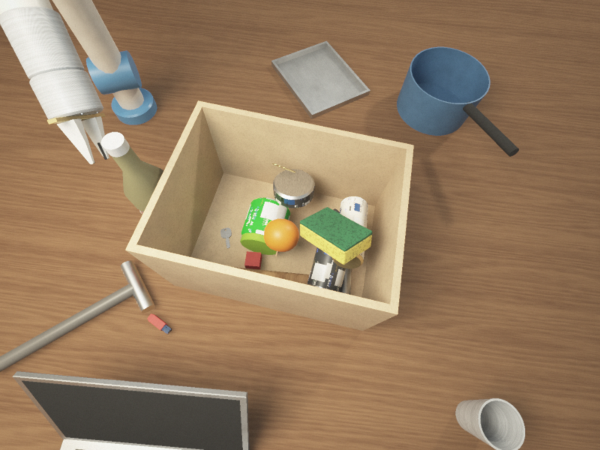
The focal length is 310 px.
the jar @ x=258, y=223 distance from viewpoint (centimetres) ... 62.5
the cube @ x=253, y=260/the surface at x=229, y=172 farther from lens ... surface at x=229, y=172
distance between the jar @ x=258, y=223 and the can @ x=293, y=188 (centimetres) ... 9.8
